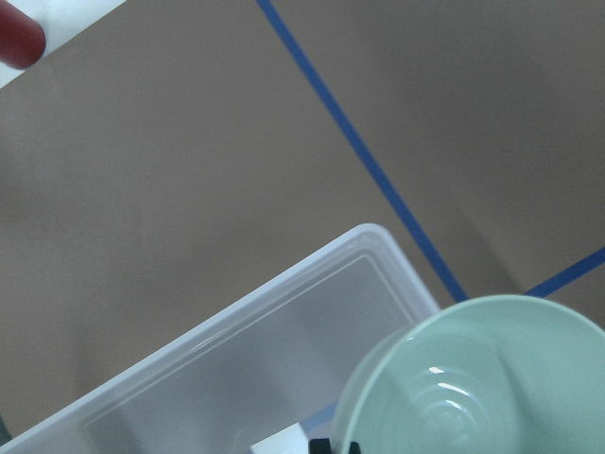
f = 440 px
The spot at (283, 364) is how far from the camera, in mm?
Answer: about 355 mm
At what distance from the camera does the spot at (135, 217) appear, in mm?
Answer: about 382 mm
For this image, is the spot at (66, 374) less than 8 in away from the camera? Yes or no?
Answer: no
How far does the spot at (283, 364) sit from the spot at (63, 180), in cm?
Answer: about 25.4 cm
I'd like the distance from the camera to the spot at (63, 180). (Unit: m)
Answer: about 0.394 m
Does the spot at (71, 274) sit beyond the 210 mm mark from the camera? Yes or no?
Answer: yes
